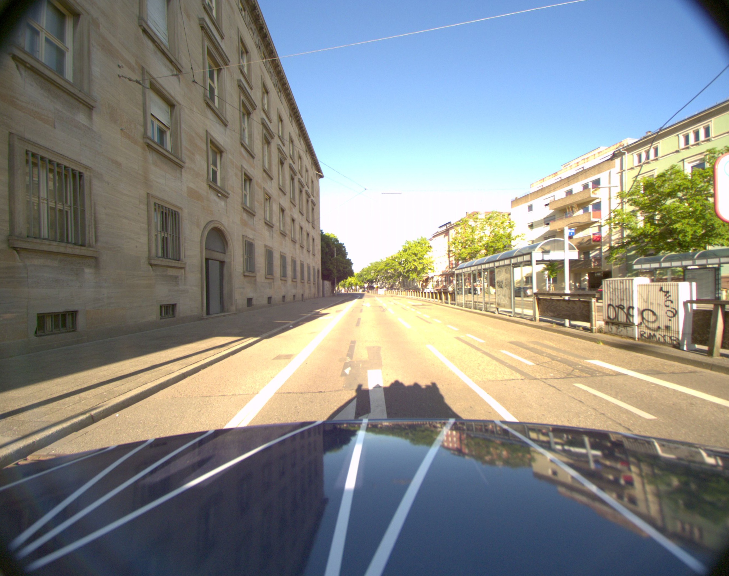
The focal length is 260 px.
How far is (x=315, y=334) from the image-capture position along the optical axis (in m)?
9.60

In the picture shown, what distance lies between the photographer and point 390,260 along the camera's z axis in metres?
79.7

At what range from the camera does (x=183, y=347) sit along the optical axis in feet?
23.6

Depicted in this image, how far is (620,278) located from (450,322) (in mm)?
29647

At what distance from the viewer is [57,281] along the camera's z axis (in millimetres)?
6170

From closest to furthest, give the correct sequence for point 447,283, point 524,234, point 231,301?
point 231,301 < point 524,234 < point 447,283

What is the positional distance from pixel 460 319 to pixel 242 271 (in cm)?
1254

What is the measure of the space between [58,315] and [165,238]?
4378 millimetres

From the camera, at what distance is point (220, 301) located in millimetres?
13741

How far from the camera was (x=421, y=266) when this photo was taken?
62.5 m

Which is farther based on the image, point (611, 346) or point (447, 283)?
point (447, 283)

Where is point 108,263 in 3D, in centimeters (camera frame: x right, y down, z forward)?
(-744, -78, 738)

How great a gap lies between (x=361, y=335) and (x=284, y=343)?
2.67m

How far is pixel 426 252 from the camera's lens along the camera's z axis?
63.8 metres

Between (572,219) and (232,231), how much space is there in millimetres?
37950

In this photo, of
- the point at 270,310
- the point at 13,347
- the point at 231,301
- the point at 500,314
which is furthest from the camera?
the point at 270,310

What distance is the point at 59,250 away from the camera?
611 cm

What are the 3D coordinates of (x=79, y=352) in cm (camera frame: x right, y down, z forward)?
(-714, 152, 637)

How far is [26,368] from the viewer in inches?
201

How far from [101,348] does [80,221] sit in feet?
11.0

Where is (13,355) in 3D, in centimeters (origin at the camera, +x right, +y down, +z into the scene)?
(-739, 135, 537)

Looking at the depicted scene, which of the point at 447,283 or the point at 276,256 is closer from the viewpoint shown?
the point at 276,256

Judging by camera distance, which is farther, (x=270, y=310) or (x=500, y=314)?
(x=270, y=310)
